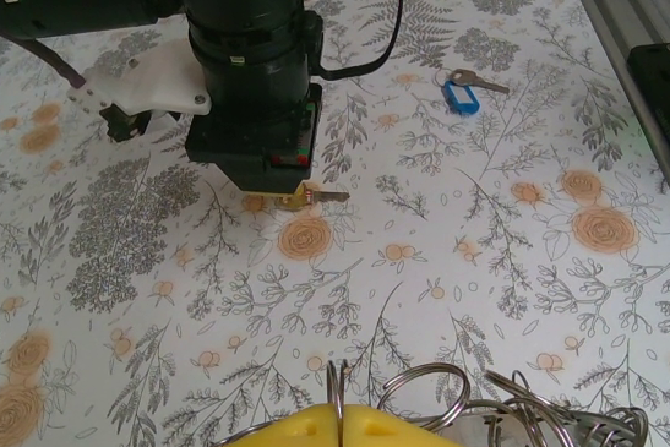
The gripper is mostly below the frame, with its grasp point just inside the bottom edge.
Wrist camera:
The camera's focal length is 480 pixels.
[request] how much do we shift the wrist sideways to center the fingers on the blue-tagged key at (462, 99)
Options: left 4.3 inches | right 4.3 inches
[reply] right 4.3 inches
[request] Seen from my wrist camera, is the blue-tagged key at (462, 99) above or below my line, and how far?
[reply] Up 0.5 inches.
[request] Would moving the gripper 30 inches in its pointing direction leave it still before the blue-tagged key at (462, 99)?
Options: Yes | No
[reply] No
